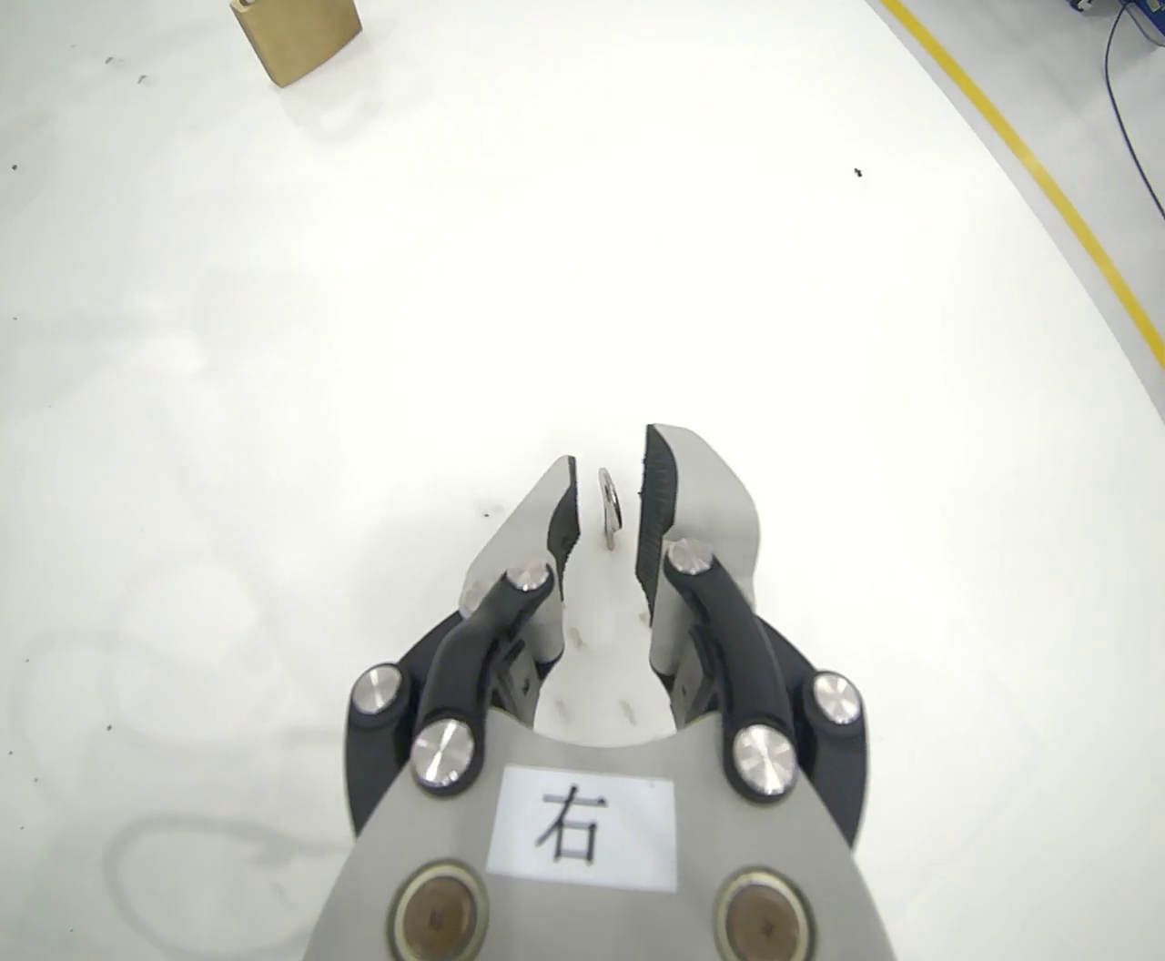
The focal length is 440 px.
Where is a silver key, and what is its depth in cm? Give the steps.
Pixel: (610, 506)
Edges: (606, 468), (615, 541)
Span in pixels = √((615 − 606)² + (541 − 468)²) = 74 px
Actual span ≈ 2.5 cm
Distance from the camera = focal length × actual span ÷ span in pixels = 440 × 2.5 ÷ 74 = 14.9 cm
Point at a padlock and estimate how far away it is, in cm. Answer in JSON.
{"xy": [298, 42], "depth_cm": 14.8}
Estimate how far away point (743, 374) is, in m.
0.157
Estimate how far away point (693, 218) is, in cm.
16.4
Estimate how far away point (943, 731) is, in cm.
14.7
